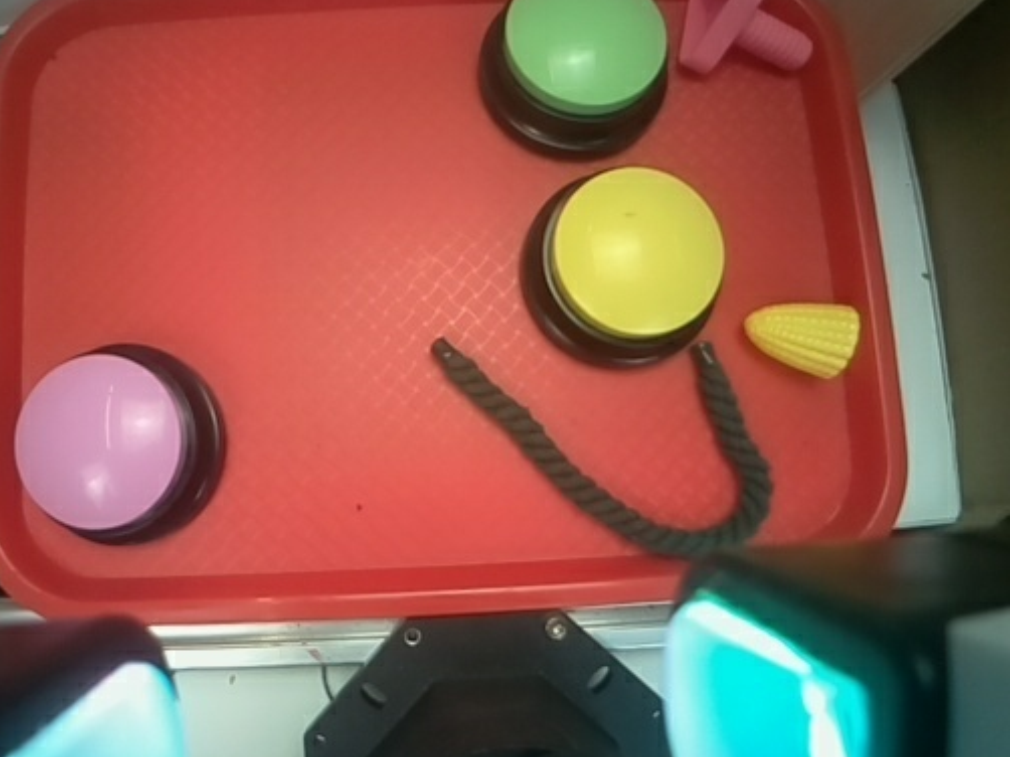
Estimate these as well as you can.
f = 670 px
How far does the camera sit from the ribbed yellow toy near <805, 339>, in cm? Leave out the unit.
28.1
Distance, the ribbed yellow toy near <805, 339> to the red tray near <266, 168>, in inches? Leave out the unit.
10.0
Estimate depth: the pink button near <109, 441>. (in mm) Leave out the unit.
253
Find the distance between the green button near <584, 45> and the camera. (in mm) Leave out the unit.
281
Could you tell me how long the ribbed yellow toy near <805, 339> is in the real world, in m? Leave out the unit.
0.045
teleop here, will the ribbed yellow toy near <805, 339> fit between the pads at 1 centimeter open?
No
